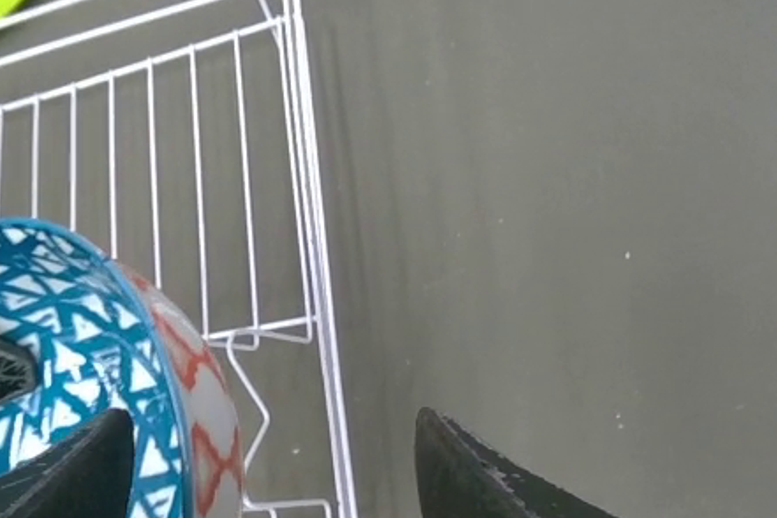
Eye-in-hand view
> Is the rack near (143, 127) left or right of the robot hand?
Relative to the gripper, the rack is on the left.
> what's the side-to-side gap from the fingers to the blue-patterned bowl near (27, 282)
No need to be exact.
The lateral shift required before the jaws line up with the blue-patterned bowl is 6 centimeters left.
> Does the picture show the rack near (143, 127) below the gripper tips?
No.
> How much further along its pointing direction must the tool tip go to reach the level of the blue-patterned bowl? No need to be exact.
The remaining forward travel before the fingers are even with the blue-patterned bowl is 4 centimeters.
